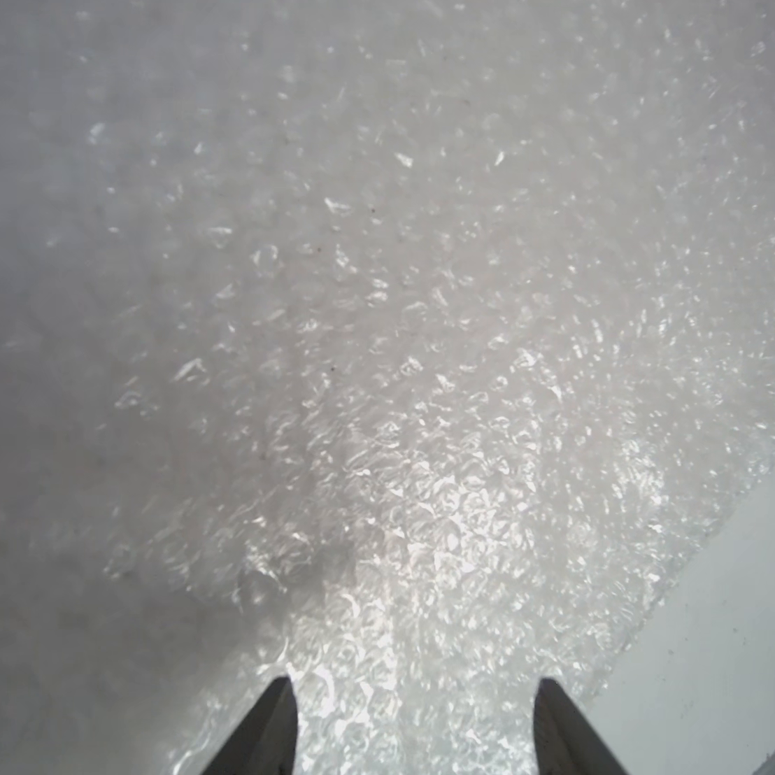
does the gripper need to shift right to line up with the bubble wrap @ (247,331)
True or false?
false
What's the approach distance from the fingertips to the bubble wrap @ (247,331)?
3.9 centimetres
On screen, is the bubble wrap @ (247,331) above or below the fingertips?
above
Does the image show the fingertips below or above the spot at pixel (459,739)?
above
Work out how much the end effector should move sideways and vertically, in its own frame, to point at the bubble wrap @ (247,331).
2.8 centimetres left, 5.6 centimetres up
